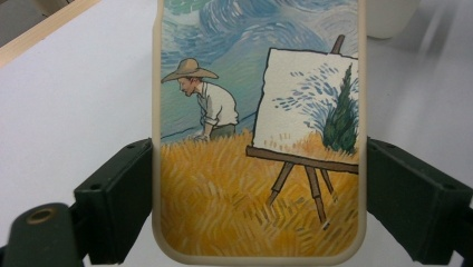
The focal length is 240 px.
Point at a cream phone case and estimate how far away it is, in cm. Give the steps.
Pixel: (260, 135)
Endpoints: (153, 132), (364, 132)
Apparent size = 364 - 153 = 211 px
True size ~ 7.1 cm
Depth = focal length * true size / apparent size = 240 * 7.1 / 211 = 8.1 cm
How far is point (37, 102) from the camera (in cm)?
25.7
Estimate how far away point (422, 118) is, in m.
0.197
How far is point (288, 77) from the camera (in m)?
0.081
